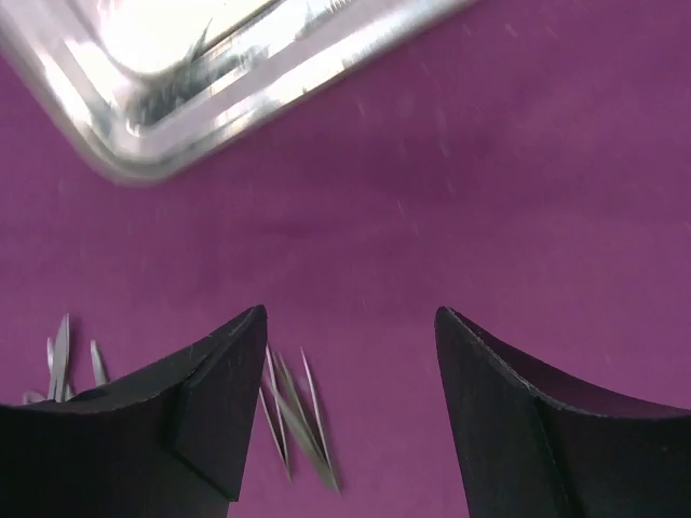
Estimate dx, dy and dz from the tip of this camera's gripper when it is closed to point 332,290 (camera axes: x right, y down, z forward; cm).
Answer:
(-1.1, -0.4, 8.7)

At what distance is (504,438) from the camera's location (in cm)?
8.2

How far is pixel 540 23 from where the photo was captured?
6.40 inches

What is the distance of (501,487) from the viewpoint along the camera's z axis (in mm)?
84

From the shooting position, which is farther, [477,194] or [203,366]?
[477,194]

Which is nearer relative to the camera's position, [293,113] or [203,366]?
[203,366]

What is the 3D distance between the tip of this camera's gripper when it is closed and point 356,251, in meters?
0.077

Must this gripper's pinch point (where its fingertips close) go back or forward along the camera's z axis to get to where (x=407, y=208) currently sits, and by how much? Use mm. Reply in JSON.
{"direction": "forward", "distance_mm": 57}

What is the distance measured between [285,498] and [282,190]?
0.255 m

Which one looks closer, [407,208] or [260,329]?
[260,329]

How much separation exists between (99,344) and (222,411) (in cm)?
24.2

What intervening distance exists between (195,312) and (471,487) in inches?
8.00

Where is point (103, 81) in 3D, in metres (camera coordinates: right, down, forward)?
(-0.122, -0.090, 0.204)

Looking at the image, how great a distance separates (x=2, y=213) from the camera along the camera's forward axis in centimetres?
25.4

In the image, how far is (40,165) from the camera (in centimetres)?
23.3

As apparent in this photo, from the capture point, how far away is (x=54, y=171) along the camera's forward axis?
23.3 cm

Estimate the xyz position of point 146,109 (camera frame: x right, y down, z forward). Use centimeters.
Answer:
(-10.2, -7.7, 20.6)

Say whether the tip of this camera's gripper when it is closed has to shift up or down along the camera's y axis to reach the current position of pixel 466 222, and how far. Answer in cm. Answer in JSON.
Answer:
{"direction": "up", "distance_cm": 3.9}

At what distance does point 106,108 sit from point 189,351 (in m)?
0.170

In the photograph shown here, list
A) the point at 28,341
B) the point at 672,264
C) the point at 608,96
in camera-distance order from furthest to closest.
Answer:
1. the point at 28,341
2. the point at 672,264
3. the point at 608,96

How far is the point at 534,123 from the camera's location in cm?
17.9

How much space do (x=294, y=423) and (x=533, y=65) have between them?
250 millimetres

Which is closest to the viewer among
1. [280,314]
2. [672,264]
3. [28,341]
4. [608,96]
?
[608,96]

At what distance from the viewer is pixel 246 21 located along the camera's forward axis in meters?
0.180

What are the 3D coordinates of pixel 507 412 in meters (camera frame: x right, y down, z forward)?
(0.029, 0.028, 0.080)

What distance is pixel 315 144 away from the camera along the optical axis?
0.656ft

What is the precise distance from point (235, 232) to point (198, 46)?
91mm
